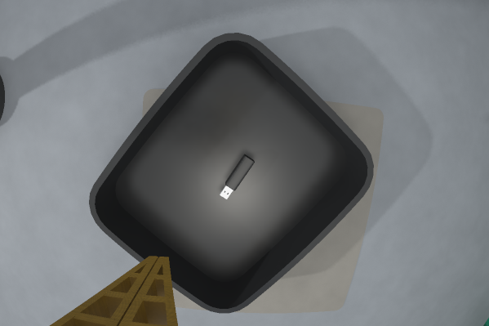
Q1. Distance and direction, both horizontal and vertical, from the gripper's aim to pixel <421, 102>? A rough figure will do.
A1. right by 10 inches and up by 3 inches

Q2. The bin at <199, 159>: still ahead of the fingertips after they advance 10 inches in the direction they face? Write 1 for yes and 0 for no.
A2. 0

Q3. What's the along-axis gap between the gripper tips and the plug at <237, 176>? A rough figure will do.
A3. 6 inches

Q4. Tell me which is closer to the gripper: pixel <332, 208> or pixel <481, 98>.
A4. pixel <332, 208>

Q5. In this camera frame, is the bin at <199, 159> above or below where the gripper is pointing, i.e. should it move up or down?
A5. up

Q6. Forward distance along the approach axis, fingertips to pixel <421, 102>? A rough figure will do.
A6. 6 inches

